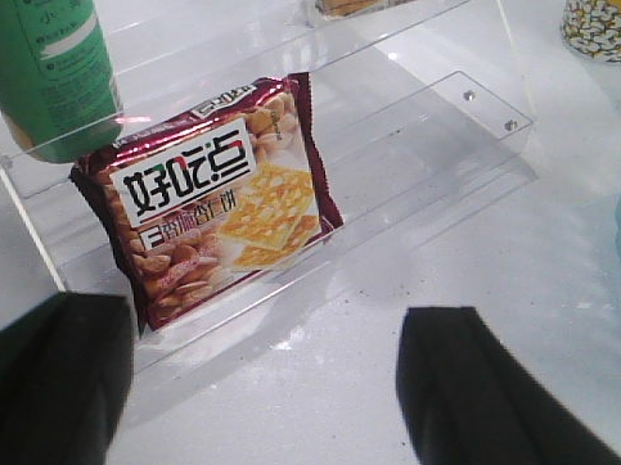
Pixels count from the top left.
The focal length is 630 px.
Distance from camera: which is greater, the spot at column 511, row 195 or the spot at column 210, row 219?
The spot at column 511, row 195, it's more distant.

Compute the depth of the spot at column 296, row 434 in camera coordinates.
Around 14.4 inches.

Find the real distance, not the image one, between the spot at column 516, row 28 and the spot at column 296, row 434.
17.4 inches

what depth is the spot at column 71, row 107 at
Somewhere near 13.0 inches.

